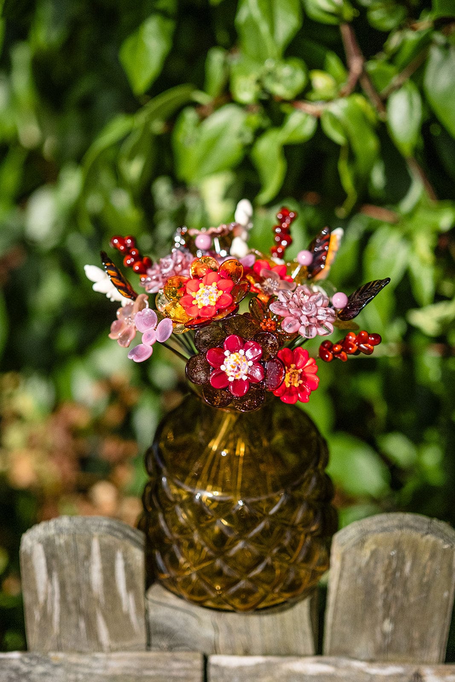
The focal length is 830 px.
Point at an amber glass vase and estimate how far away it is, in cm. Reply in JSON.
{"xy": [237, 504], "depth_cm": 42.2}
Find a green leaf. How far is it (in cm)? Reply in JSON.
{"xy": [275, 153], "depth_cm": 58.6}
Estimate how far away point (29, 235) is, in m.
0.799
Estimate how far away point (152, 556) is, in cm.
45.8
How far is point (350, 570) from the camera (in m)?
0.445
